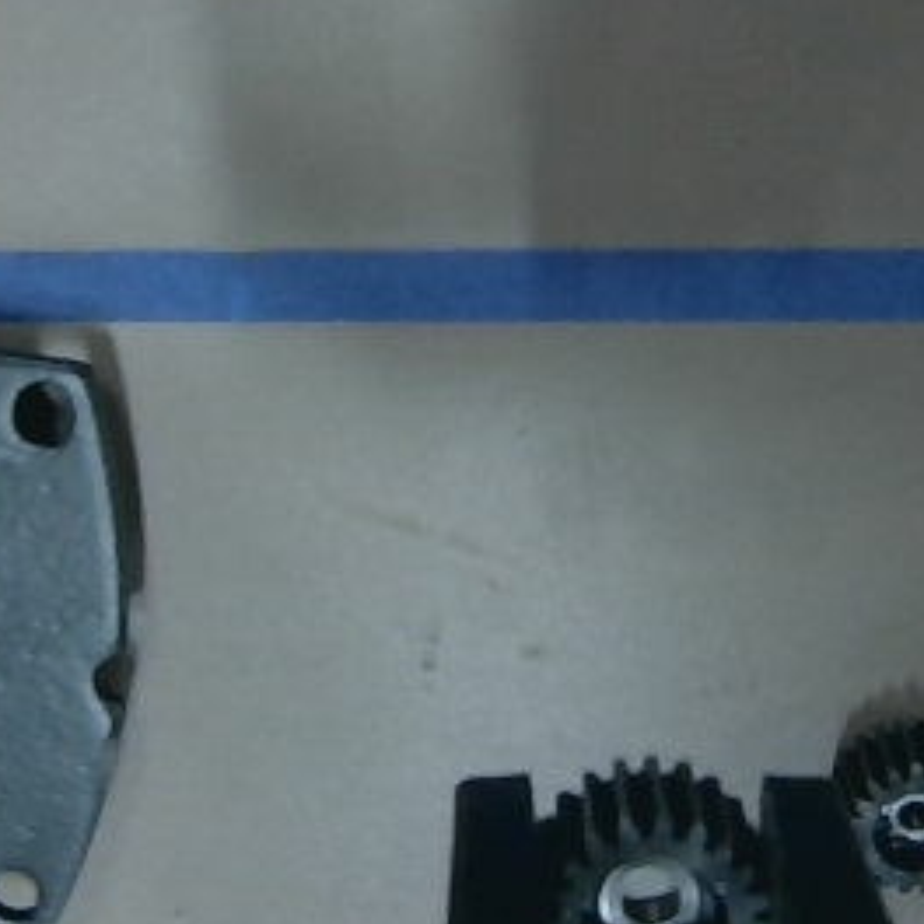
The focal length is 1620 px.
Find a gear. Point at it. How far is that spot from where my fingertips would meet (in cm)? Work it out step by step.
Where the fingertips would meet: at (646, 879), depth ≈ 16.0 cm
Gear: at (663, 901), depth ≈ 14.1 cm
Ahead = object depth - fingertip depth = 14.1 - 16.0 = -1.9 cm
Right of the fingertips ≈ 0.0 cm
Down from the fingertips ≈ -0.5 cm
Distance = sqrt(ahead^2 + right^2 + down^2) = sqrt((-1.9)^2 + 0.0^2 + (-0.5)^2) = 2.0 cm
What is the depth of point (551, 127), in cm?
20.2
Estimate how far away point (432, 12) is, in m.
0.20
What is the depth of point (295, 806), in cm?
23.5
